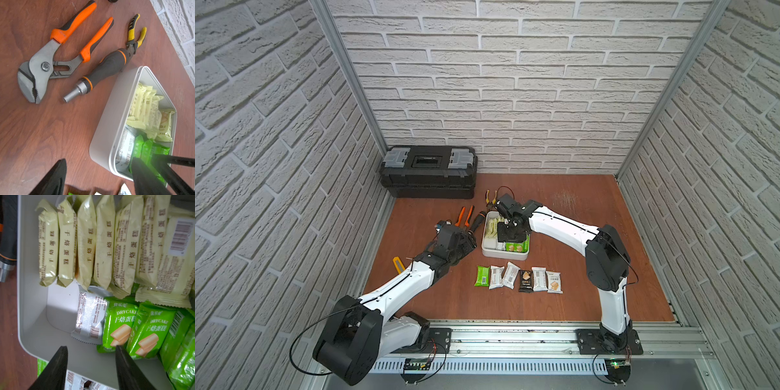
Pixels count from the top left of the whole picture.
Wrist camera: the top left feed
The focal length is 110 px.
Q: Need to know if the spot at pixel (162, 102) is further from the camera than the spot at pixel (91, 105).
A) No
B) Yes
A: B
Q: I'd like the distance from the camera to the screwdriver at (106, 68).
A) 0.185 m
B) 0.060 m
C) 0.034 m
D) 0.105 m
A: A
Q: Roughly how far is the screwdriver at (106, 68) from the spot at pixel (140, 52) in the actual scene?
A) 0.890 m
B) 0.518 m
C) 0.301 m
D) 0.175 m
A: D
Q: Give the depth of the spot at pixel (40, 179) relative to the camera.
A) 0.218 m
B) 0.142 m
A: B
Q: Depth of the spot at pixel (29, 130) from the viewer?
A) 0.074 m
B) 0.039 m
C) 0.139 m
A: C
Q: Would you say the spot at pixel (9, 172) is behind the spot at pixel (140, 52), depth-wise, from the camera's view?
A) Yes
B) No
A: B
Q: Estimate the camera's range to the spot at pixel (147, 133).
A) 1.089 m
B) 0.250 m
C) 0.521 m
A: B
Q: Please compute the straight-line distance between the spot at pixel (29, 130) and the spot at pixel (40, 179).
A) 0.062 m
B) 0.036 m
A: A
